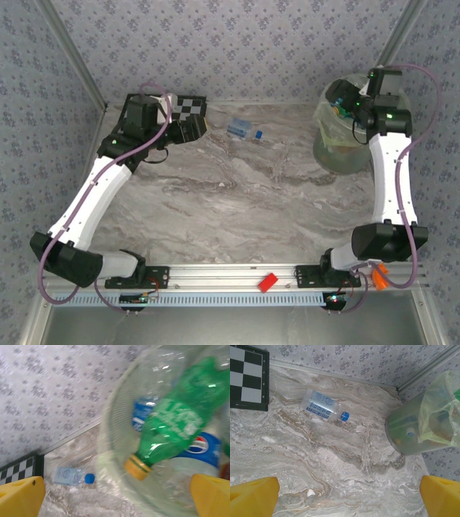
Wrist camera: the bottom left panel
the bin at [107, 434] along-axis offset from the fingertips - 105 mm
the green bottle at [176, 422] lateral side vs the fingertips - right
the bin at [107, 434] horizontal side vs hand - left
